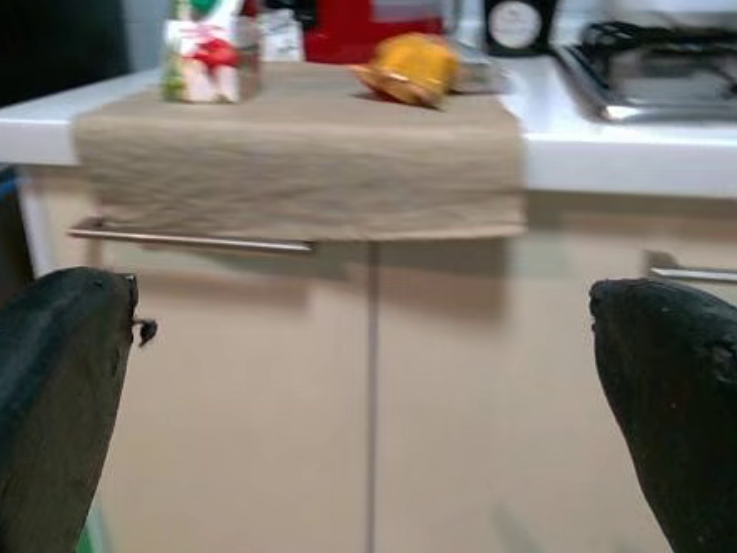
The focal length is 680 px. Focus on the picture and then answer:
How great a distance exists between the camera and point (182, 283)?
0.550 metres

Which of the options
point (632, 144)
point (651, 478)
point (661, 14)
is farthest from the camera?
point (661, 14)

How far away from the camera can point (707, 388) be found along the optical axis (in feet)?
0.254

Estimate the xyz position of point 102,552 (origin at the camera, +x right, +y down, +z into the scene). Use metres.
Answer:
(-0.284, 0.293, 0.720)

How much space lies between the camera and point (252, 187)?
0.478 m

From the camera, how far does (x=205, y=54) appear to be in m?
0.537

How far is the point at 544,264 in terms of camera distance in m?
0.492

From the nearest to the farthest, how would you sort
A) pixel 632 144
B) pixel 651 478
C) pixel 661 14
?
pixel 651 478 < pixel 632 144 < pixel 661 14

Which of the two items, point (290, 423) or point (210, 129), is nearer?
point (210, 129)

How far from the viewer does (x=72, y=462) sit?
7.5 centimetres

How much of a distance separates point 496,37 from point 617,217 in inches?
18.19

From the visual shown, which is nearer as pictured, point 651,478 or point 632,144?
point 651,478

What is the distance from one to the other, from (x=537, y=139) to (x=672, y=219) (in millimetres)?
105

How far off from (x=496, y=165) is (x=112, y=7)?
73.7cm

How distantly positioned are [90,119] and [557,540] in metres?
0.512

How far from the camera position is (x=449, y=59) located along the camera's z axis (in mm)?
540

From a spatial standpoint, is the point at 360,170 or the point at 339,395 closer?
the point at 360,170

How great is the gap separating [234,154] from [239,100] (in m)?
0.107

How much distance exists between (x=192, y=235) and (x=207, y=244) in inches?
0.56

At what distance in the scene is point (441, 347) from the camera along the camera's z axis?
1.756 feet

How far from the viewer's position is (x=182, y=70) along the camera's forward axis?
54.8cm

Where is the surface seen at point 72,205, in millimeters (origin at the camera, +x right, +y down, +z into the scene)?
(-245, -58, 538)

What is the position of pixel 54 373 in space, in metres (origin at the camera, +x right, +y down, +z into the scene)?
(-0.033, 0.010, 0.068)
